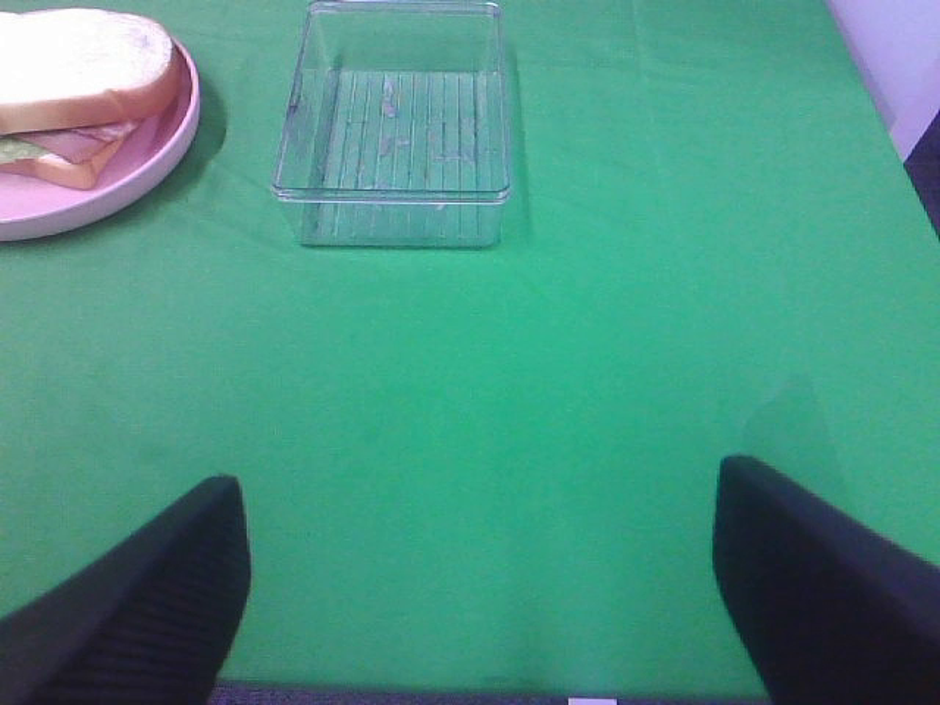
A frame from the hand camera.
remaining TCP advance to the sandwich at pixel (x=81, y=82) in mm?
372 mm
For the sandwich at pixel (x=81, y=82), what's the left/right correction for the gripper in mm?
left 226 mm
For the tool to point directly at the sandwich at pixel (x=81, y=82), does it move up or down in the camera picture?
up
